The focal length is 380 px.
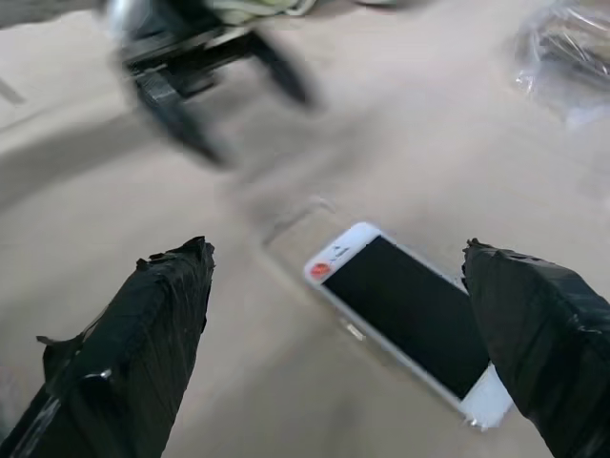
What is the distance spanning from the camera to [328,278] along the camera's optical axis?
8.72 inches

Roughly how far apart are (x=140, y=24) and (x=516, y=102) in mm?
304

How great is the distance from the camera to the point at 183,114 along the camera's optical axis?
0.697 ft

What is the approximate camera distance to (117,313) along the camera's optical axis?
63 millimetres

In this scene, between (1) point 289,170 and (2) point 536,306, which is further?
(1) point 289,170

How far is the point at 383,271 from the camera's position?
0.221m

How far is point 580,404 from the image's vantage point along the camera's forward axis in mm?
60

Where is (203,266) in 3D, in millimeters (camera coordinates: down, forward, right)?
(10, 97, -25)

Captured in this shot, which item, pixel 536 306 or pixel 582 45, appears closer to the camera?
pixel 536 306

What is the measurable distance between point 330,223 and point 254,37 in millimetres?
143

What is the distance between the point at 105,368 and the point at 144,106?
0.656ft

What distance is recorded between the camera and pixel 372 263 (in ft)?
0.740

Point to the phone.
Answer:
[406, 320]

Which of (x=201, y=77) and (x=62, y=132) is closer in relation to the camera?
(x=201, y=77)

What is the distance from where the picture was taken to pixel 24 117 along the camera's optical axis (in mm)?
348

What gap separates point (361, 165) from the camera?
0.285m

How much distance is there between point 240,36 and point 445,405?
0.259m

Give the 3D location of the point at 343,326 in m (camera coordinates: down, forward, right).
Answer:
(0.053, 0.202, 0.023)
